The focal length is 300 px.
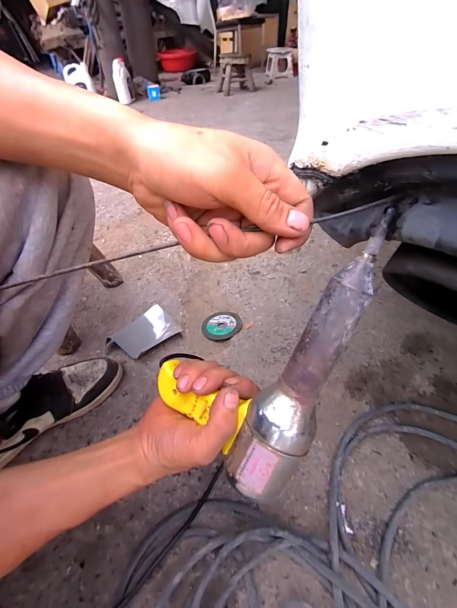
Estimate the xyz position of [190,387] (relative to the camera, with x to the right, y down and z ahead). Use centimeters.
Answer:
(-3.5, 7.5, 26.9)

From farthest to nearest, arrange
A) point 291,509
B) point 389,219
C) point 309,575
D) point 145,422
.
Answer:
point 291,509
point 309,575
point 145,422
point 389,219

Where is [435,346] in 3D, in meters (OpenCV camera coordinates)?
(0.387, 0.078, 0.565)

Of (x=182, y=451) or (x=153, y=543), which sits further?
(x=153, y=543)

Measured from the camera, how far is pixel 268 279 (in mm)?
745

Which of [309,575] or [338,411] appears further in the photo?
[338,411]

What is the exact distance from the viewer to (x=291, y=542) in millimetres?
346

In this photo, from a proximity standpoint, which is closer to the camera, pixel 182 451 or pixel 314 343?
pixel 314 343

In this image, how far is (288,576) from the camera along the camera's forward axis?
1.148ft

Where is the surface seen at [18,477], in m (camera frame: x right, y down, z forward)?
(-0.174, 0.143, 0.244)

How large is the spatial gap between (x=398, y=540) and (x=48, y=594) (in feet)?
1.377

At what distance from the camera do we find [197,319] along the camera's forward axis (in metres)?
0.673

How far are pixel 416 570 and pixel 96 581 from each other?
0.369 meters

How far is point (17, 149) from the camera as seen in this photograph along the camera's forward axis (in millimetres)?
215

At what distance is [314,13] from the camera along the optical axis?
0.698 ft

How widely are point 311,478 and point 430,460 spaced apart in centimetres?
17.3

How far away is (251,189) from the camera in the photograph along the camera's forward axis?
0.177 metres

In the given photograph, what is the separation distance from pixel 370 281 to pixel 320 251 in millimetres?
675

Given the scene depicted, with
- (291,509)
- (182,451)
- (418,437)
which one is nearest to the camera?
(182,451)

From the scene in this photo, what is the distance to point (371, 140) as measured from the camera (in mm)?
179

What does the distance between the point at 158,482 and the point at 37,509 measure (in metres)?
0.226

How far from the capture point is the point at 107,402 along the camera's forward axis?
20.38 inches

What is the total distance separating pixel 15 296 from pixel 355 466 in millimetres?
481
